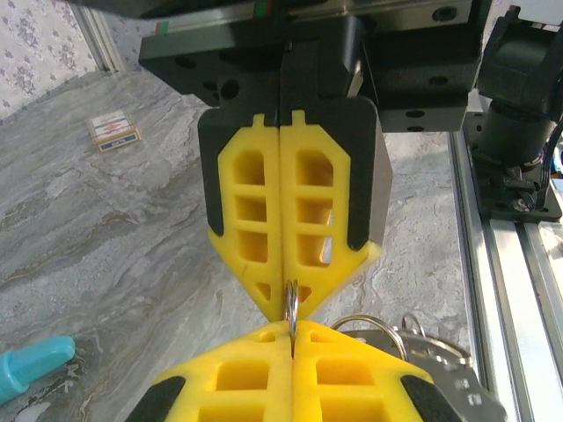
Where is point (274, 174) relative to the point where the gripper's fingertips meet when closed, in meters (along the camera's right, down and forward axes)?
(-0.004, -0.045, 0.004)

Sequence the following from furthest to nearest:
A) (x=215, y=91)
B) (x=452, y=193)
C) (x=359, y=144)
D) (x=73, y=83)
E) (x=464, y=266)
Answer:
(x=73, y=83) > (x=452, y=193) > (x=464, y=266) > (x=215, y=91) > (x=359, y=144)

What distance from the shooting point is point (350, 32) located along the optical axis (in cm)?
8.7

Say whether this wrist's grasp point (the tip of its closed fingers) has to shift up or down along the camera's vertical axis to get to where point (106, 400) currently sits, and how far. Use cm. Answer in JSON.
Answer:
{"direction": "down", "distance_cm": 9.8}

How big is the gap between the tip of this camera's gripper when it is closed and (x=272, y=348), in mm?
20

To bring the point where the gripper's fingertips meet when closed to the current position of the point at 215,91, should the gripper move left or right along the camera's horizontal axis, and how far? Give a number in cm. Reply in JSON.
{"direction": "left", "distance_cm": 2.6}

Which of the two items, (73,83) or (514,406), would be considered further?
(73,83)

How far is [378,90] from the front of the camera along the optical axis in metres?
0.118

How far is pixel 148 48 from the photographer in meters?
0.109

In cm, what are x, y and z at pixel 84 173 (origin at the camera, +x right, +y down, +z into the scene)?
(-26.5, -5.0, 45.0)

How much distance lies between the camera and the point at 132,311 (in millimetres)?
291

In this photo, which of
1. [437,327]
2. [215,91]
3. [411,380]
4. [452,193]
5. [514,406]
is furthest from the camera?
[452,193]

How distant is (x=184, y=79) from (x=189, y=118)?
0.446m

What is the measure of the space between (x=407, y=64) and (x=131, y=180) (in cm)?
39.8

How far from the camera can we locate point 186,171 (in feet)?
1.419

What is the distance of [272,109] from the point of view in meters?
0.095

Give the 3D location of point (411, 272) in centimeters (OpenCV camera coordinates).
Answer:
(10.8, 5.2, 29.7)

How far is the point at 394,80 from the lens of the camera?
0.367 feet

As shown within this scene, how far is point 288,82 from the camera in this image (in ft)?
0.301

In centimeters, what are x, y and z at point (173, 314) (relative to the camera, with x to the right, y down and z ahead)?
(-9.3, 8.6, 28.7)

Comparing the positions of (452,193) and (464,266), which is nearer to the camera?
(464,266)

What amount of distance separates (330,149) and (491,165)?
356mm

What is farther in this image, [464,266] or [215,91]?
[464,266]

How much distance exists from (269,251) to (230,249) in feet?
0.043

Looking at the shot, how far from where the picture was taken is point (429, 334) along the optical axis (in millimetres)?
254

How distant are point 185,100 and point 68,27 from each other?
36.6cm

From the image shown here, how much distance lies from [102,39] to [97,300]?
69.8cm
